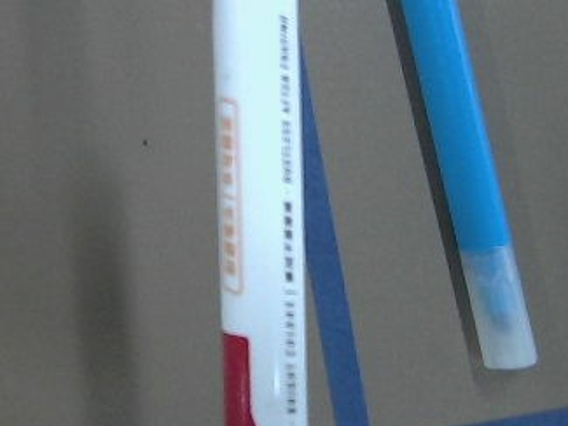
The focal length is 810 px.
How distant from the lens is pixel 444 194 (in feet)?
0.924

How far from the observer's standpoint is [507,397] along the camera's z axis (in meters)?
0.282

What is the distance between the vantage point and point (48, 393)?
0.837ft

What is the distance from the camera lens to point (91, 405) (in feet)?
0.844

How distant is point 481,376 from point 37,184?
160 mm

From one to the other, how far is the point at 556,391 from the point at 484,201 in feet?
0.228

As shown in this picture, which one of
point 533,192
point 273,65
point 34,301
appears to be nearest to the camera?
point 273,65

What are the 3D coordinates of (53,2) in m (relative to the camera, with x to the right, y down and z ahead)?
(-0.076, -0.070, 0.260)

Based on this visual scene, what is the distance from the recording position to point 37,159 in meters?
0.257

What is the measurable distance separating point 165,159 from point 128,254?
33mm

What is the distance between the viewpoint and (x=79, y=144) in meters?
0.260

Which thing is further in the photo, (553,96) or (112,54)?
(553,96)

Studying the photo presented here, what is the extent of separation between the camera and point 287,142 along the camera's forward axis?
0.141m

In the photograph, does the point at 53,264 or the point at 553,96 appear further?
the point at 553,96

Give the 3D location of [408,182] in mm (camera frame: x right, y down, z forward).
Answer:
(42, -11, 280)

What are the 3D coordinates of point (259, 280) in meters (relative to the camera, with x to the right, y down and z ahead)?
(-0.004, 0.012, 0.142)

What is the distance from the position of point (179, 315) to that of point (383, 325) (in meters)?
0.068

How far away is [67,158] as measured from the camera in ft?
0.849

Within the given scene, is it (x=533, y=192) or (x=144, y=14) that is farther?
(x=533, y=192)

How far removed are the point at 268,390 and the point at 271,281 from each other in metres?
0.019

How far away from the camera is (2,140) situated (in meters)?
0.255

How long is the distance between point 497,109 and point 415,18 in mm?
44

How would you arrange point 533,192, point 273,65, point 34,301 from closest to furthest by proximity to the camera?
point 273,65 → point 34,301 → point 533,192
